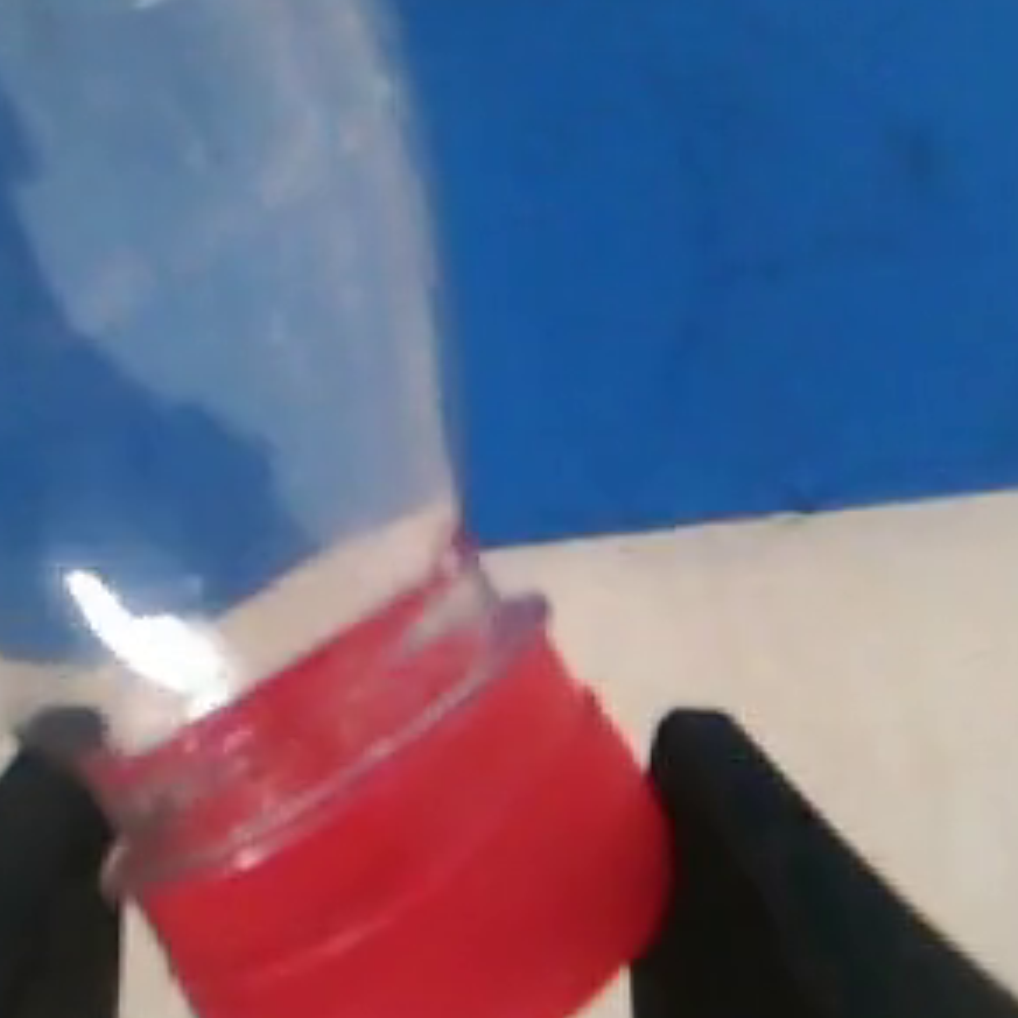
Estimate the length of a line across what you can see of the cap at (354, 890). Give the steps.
True size: about 2.9 cm
Opposite edges: (187, 990), (617, 735)
Size in the image = sqrt((617 - 187)^2 + (990 - 735)^2) = 500 px
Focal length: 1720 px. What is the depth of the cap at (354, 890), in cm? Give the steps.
Distance from the camera = focal length * true size / size in the image = 1720 * 2.9 / 500 = 10.0 cm
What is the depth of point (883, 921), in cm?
8.8
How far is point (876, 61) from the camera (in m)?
0.162
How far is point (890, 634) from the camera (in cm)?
17.7
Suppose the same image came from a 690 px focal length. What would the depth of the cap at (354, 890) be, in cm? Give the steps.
Distance from the camera = focal length * true size / size in the image = 690 * 2.9 / 500 = 4.0 cm
